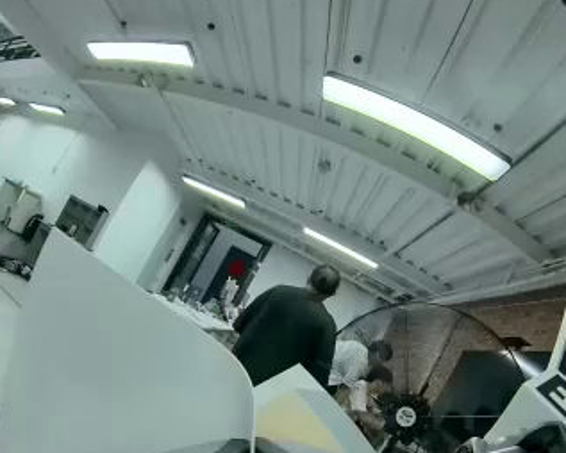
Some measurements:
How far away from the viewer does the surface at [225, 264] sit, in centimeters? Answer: 547.9 centimeters
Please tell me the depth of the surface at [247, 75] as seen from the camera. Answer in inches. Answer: 107.7 inches
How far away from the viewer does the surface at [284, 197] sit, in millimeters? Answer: 4875 millimeters
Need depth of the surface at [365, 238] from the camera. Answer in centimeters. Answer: 467.6 centimeters
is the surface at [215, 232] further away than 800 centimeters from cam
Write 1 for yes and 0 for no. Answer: 0
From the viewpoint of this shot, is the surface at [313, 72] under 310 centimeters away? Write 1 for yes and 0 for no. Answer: 1
